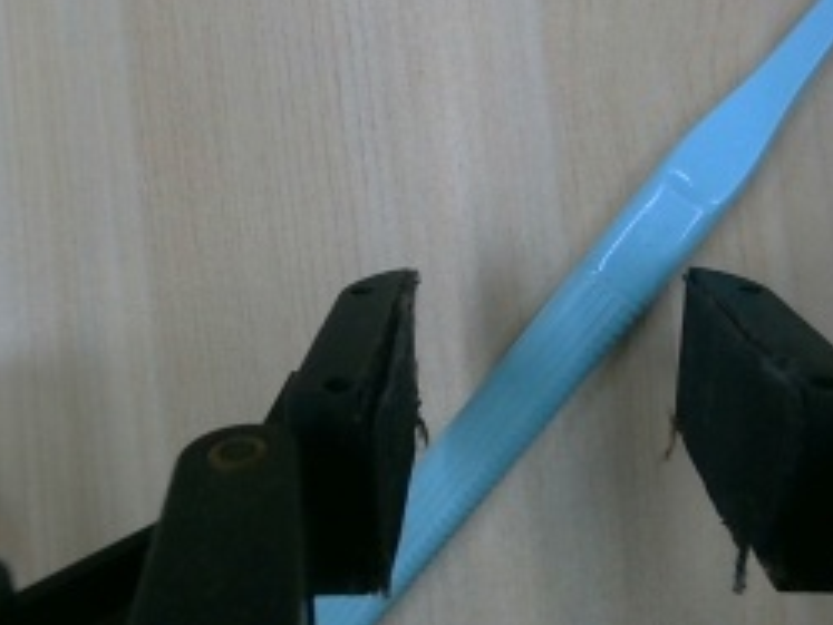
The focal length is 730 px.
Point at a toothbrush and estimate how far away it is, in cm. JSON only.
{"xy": [650, 238], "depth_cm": 11.4}
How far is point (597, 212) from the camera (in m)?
0.120
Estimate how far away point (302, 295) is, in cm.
13.2
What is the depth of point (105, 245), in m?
0.141
